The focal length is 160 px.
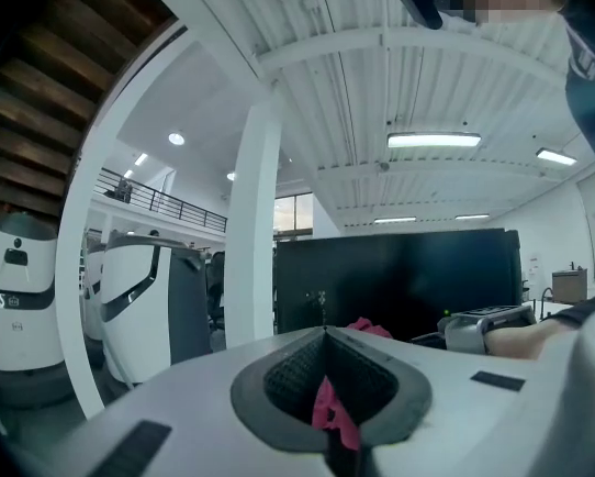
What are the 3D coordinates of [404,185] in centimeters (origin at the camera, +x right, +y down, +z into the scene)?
(220.1, -114.9, 295.6)

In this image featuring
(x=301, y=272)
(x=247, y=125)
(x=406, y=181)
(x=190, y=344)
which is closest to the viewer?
(x=301, y=272)

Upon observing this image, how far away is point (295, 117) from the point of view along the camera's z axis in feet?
5.67

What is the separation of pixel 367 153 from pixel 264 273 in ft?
7.64

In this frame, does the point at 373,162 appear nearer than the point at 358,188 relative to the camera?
Yes

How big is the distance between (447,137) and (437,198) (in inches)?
104.72

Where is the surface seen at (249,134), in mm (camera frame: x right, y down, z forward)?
(-415, -861, 1264)

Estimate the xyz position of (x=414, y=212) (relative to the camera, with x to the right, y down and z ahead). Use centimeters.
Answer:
(319.2, -75.1, 387.6)

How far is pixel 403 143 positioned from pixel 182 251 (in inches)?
92.09

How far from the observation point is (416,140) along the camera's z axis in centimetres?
142.8

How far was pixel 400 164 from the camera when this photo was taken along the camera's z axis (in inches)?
90.27

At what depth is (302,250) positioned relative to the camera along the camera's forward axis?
23.2 cm

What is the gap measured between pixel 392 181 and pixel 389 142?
5.269 feet

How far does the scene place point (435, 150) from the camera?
6.086ft

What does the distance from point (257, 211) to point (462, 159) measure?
10.902 feet

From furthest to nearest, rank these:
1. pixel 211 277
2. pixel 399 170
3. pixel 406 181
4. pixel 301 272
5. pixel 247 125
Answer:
pixel 406 181 → pixel 399 170 → pixel 211 277 → pixel 247 125 → pixel 301 272

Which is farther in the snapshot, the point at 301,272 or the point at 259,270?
the point at 259,270

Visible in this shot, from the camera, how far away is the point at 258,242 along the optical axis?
1.05m

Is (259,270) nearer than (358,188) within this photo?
Yes

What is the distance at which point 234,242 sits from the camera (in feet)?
3.56

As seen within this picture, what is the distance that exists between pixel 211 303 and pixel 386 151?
3255mm

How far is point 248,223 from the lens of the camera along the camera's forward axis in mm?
1062

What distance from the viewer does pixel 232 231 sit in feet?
3.65
